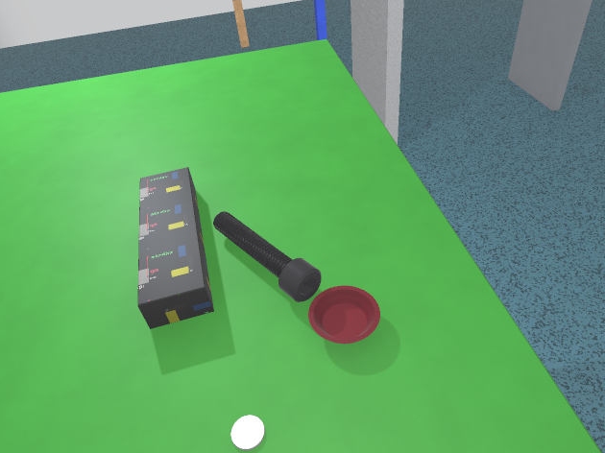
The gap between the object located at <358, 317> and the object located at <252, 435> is 6.9 cm.
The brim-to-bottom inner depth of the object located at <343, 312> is 1.0 cm.
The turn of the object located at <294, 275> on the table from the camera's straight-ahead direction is 37°.
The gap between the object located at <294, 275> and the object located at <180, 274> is 1.4 cm.
